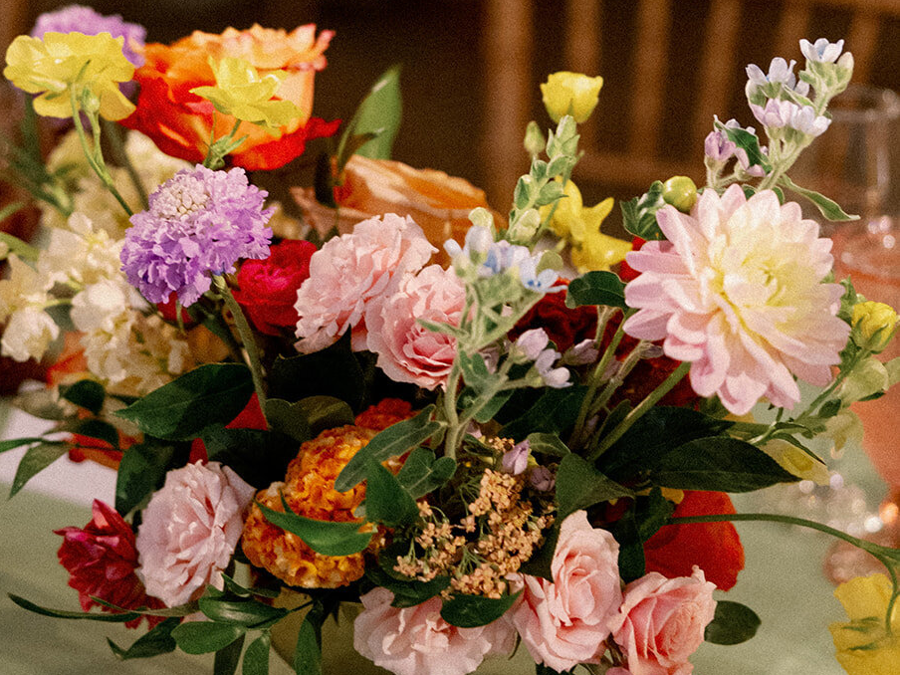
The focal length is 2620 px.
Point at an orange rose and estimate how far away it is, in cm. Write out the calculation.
Pixel: (199, 116)
Endpoints: (123, 121), (313, 83)
Size in pixels = √((313 − 123)² + (121 − 83)²) = 194 px
Actual size ≈ 7.4 cm
Depth = focal length × actual size / size in pixels = 2620 × 7.4 / 194 = 99.9 cm
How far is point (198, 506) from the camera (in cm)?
95.9
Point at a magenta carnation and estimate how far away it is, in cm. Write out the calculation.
Pixel: (106, 564)
Endpoints: (93, 502), (131, 626)
Size in pixels = √((131 − 93)² + (626 − 502)²) = 130 px
Actual size ≈ 4.9 cm
Depth = focal length × actual size / size in pixels = 2620 × 4.9 / 130 = 98.8 cm
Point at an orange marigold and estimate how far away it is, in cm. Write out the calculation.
Pixel: (310, 504)
Endpoints: (286, 583), (344, 424)
Size in pixels = √((344 − 286)² + (583 − 424)²) = 169 px
Actual size ≈ 6.0 cm
Depth = focal length × actual size / size in pixels = 2620 × 6.0 / 169 = 93.0 cm
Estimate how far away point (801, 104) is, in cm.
90.5
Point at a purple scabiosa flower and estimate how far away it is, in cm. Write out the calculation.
Pixel: (195, 234)
Endpoints: (129, 282), (259, 188)
Size in pixels = √((259 − 129)² + (282 − 188)²) = 160 px
Actual size ≈ 5.7 cm
Depth = focal length × actual size / size in pixels = 2620 × 5.7 / 160 = 93.3 cm
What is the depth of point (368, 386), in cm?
98.1
